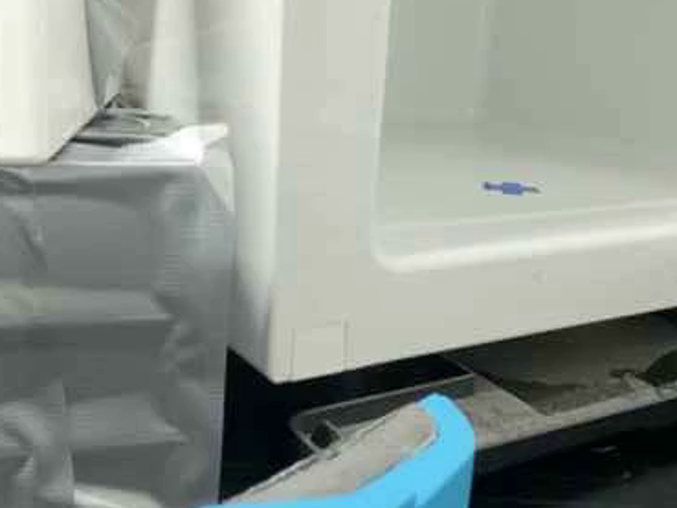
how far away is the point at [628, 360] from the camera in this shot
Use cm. Estimated at 31.4 cm.
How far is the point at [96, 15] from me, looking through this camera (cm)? The camera is 24.3 cm from the point at [96, 15].
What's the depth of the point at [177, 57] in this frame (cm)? I'd estimate 27.8 cm.
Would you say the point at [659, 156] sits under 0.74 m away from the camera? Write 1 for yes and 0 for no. 1
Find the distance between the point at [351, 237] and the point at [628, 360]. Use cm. Straight line: 14.1 cm.
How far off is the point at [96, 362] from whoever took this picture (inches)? Close to 8.1 in.
